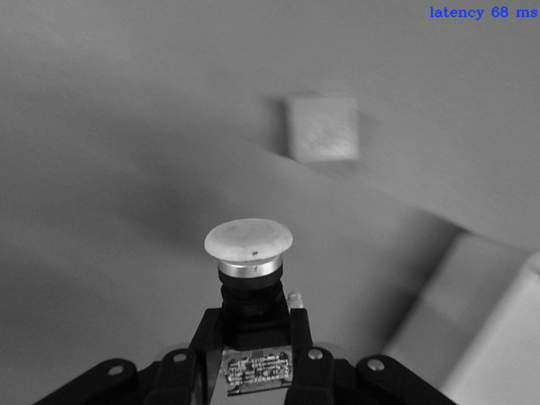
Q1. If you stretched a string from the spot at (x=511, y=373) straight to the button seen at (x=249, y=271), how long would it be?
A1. Approx. 36.6 cm

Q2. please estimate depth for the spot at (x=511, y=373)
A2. Approx. 35.2 cm

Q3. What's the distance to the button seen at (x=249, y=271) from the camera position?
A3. Approx. 14.2 cm

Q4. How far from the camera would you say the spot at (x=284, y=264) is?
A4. Approx. 33.4 cm

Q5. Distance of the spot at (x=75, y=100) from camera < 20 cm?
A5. No

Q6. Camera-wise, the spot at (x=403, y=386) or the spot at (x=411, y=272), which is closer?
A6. The spot at (x=403, y=386)

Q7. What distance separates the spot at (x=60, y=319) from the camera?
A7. Approx. 34.3 cm

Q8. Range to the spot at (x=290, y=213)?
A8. Approx. 32.5 cm

